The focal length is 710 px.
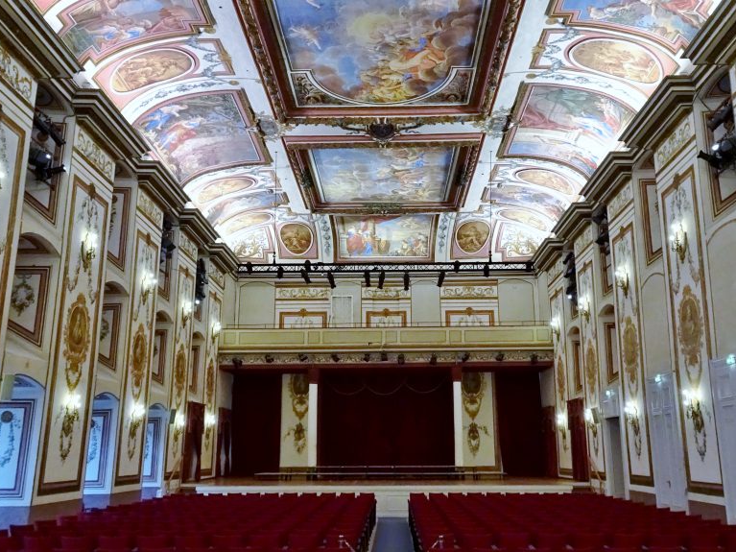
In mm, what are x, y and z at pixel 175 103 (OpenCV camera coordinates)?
(-4623, -4143, 17115)

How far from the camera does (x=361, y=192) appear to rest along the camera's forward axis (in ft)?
78.4

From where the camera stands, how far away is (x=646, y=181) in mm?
16087

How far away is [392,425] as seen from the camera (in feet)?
94.0

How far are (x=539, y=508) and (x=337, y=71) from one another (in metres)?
10.2

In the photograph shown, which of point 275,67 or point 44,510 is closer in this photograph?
point 44,510

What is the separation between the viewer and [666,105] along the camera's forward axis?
1328 cm

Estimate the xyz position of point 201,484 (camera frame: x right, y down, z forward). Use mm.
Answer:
(-5031, 6281, 21501)

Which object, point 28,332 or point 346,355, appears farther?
point 346,355

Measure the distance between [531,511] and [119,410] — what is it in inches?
378

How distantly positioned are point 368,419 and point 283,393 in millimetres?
3634

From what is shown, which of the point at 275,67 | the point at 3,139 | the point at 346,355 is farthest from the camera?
the point at 346,355

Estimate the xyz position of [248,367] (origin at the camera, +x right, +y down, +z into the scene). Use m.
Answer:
(-4.31, 3.28, 25.61)

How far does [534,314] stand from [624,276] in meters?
10.8

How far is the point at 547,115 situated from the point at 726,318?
8154mm

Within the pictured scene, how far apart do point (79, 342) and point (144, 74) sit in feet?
19.6

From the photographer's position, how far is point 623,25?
1394 cm

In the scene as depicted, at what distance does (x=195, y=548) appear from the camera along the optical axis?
257 inches

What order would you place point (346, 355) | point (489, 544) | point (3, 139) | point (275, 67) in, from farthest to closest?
point (346, 355)
point (275, 67)
point (3, 139)
point (489, 544)

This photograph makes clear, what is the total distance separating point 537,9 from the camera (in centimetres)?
1364

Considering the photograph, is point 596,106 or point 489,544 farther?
point 596,106

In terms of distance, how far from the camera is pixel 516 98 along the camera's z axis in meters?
17.2

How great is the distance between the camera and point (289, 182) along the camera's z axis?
22942mm
